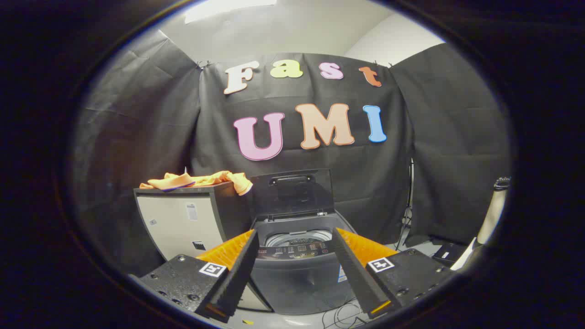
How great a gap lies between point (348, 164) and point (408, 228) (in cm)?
107.5

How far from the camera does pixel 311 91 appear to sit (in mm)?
805

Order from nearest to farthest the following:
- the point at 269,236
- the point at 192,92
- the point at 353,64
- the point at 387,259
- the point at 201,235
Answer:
the point at 387,259 → the point at 201,235 → the point at 269,236 → the point at 192,92 → the point at 353,64

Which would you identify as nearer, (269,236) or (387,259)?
(387,259)

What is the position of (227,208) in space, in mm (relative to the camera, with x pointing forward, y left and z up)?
(376, 193, -122)

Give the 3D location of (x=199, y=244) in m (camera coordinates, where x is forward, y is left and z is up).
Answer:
(0.312, 0.278, -0.243)

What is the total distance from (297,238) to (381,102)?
1.142 metres

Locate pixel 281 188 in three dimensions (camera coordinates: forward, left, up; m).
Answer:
(0.619, 0.062, -0.086)

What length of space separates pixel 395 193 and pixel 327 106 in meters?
0.840

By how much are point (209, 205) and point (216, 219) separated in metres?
0.045

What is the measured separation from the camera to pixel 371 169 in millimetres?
878

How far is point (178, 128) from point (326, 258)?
1.009 m

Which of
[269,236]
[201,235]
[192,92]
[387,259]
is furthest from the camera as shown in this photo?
[192,92]

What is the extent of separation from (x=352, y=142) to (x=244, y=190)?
68.8 cm

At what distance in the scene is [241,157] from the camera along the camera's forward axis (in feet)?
2.706

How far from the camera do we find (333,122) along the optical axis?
0.820 meters

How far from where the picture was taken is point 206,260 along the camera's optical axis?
70mm

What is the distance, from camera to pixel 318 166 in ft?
2.792

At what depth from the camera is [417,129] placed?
2.898 ft

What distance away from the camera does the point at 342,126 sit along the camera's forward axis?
2.723 ft

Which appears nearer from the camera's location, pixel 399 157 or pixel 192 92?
pixel 192 92

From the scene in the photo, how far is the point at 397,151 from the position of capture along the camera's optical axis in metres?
0.887

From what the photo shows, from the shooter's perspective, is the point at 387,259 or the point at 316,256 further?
the point at 316,256
